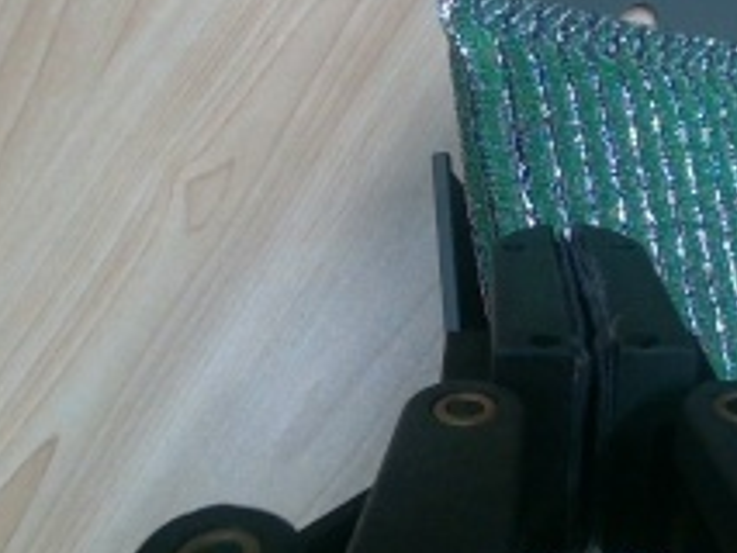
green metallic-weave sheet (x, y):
(676, 198)
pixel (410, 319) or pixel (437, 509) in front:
Pixel (437, 509).
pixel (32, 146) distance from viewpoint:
226 millimeters.
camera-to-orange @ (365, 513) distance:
Not in view.
